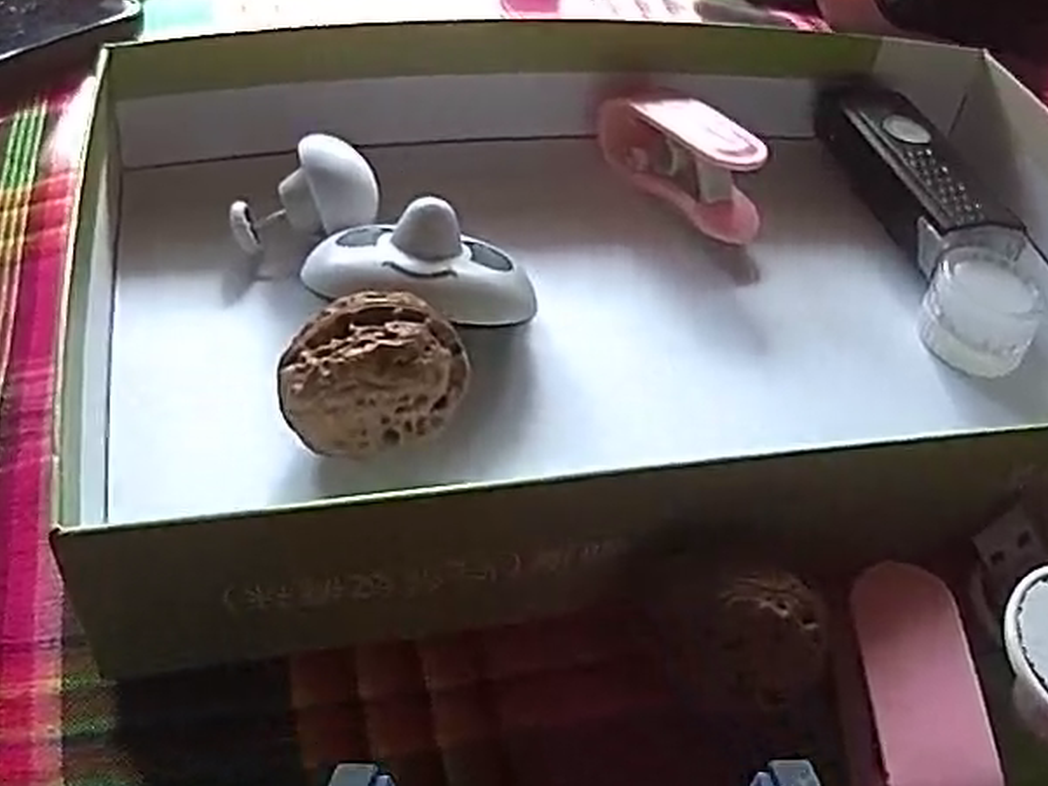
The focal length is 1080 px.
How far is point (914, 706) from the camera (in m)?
0.148
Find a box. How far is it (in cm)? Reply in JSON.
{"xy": [757, 394], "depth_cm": 21.6}
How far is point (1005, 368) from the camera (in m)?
0.232
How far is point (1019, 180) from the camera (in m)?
0.275
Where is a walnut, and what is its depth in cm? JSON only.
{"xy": [379, 370], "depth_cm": 16.7}
